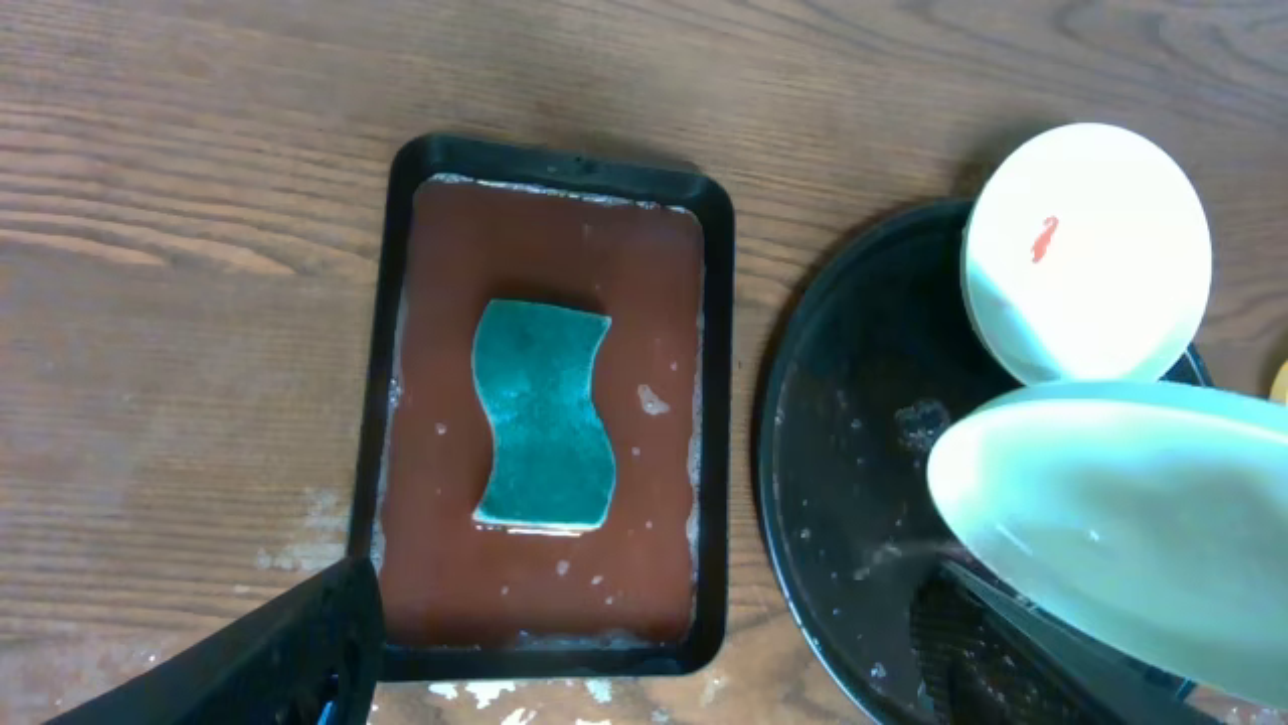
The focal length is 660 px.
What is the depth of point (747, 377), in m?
0.40
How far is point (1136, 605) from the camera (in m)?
0.32
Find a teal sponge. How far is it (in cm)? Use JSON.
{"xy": [552, 482], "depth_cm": 33.9}
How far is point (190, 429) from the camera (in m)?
0.32
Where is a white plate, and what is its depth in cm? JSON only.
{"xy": [1079, 522], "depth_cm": 32.3}
